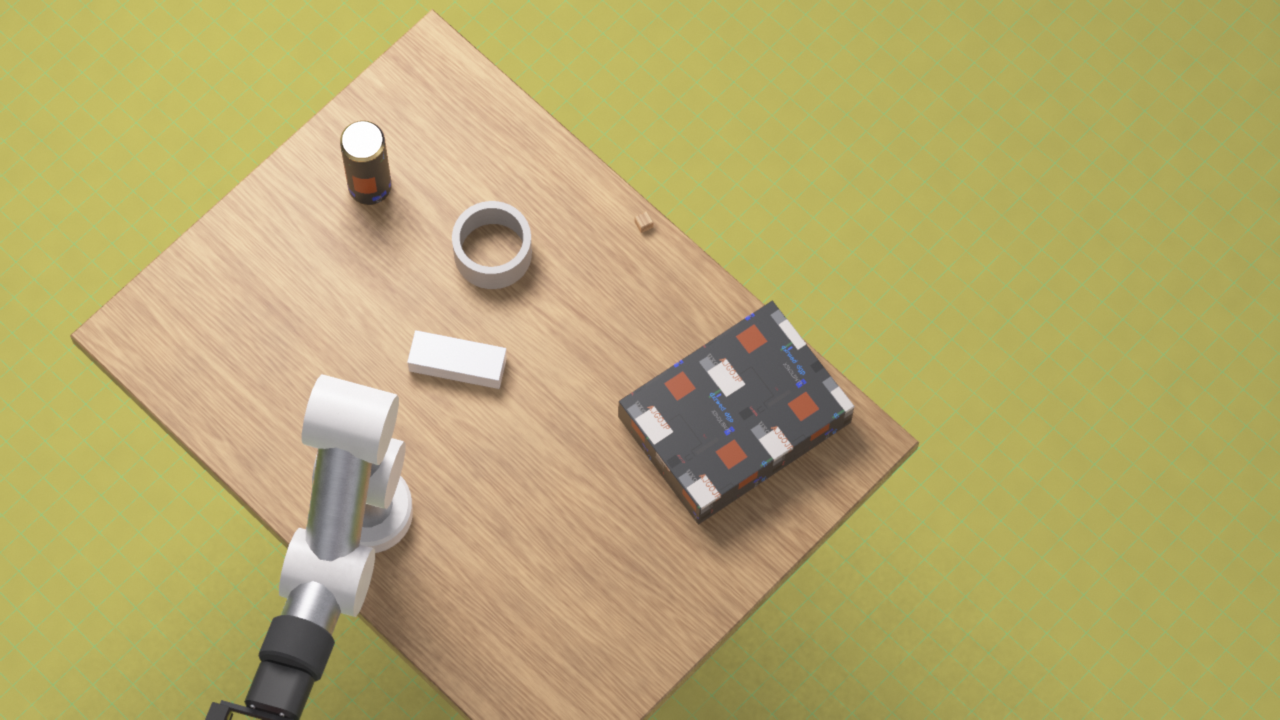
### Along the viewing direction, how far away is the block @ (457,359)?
Around 3.91m

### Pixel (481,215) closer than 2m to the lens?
No

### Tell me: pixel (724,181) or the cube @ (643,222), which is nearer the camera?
The cube @ (643,222)

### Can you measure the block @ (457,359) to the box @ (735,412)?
Around 0.33m

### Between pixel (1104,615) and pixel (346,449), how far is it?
Around 1.52m

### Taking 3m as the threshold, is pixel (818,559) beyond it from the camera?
Yes

